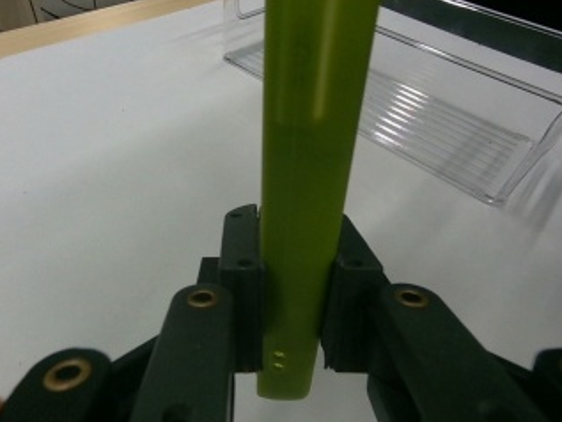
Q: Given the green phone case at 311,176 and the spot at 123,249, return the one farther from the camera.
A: spot at 123,249
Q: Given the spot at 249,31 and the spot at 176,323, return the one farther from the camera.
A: spot at 249,31
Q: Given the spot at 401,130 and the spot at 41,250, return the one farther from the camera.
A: spot at 401,130
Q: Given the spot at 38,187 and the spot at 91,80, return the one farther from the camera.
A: spot at 91,80
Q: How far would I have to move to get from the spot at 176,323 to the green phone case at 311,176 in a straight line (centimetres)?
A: 3.4
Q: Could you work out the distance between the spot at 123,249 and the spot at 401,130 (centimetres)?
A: 21.5
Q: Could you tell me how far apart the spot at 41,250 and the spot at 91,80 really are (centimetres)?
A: 16.6
